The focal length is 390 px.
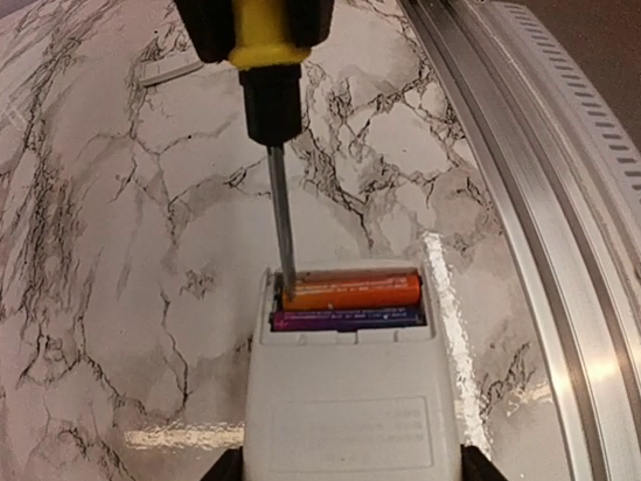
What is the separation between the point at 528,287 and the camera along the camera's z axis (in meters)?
0.161

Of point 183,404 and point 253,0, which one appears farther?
point 183,404

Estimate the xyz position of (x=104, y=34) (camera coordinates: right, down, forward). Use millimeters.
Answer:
(-220, -209, 324)

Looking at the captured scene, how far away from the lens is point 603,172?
0.628ft

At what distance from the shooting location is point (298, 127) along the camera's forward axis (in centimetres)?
8.7

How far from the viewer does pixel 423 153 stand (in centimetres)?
20.5

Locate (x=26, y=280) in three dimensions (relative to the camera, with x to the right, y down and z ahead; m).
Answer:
(-0.170, 0.020, 0.184)

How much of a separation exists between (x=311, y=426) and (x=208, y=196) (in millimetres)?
143

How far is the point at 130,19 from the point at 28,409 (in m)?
0.362

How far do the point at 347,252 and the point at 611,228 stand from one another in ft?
0.473

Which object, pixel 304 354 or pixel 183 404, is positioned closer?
pixel 304 354

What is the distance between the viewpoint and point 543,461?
0.400 feet

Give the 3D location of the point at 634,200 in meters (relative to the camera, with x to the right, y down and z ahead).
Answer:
(0.183, -0.027, 0.180)

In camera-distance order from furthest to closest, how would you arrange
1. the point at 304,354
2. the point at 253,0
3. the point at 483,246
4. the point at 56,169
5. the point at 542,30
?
the point at 542,30, the point at 56,169, the point at 483,246, the point at 304,354, the point at 253,0

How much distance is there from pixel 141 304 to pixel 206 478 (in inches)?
4.54

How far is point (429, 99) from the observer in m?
0.227

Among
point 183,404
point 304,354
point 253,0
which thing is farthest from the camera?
point 183,404

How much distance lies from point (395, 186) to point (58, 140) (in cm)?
23.9

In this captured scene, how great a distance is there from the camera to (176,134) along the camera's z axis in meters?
0.228

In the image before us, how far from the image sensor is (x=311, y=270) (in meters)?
0.125

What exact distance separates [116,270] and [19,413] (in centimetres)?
9.3

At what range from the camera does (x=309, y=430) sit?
86 millimetres

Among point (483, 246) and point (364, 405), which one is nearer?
point (364, 405)
